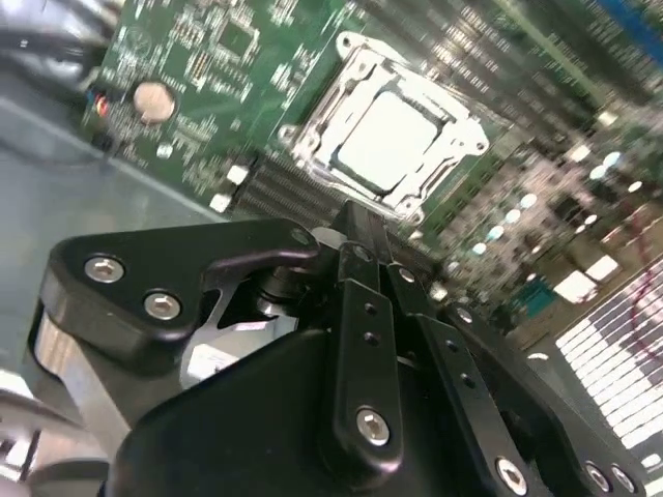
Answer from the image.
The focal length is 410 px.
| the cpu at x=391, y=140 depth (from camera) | 22.5 cm |
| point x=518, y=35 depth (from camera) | 20.4 cm |
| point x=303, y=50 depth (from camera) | 20.7 cm |
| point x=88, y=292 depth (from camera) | 6.7 cm |
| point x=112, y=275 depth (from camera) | 7.2 cm |
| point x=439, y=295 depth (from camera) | 27.0 cm |
